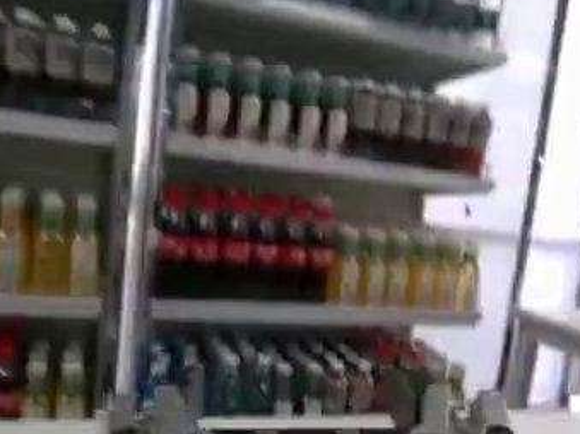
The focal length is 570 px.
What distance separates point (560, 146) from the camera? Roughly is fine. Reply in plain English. The camera is separated from point (560, 146) by 94 inches.
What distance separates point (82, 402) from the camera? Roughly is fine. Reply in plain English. The camera is separated from point (82, 402) by 46 inches.
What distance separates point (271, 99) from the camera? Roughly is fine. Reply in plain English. The camera is separated from point (271, 99) by 53 inches.
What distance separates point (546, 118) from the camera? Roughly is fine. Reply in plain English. The camera is separated from point (546, 118) by 59 inches.
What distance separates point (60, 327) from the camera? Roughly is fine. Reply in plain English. The camera is separated from point (60, 327) by 51 inches.
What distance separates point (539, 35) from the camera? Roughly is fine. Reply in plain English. The camera is separated from point (539, 35) by 89 inches.
